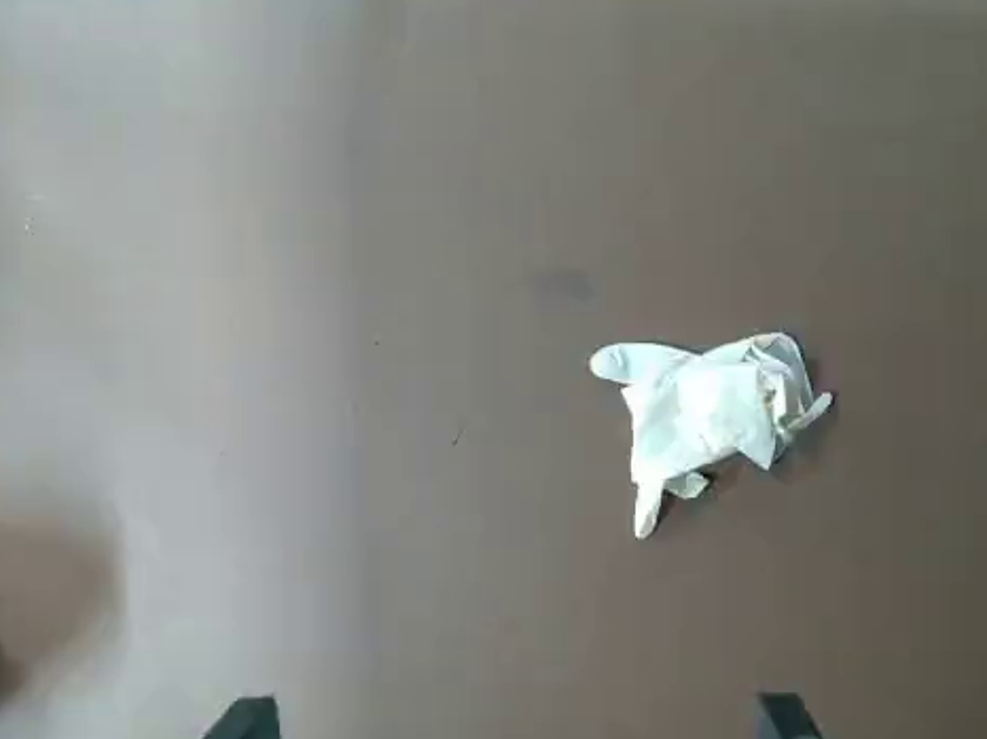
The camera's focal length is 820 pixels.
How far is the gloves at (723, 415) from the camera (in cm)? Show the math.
Physical span ≈ 15.1 cm
Endpoints: (631, 440), (813, 391)
Span in pixels = √((813 − 631)² + (440 − 391)²) = 188 px
Depth = focal length × physical span ÷ span in pixels = 820 × 15.1 ÷ 188 = 65.9 cm
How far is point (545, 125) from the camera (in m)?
0.659
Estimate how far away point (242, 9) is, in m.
0.660
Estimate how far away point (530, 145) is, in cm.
66.0
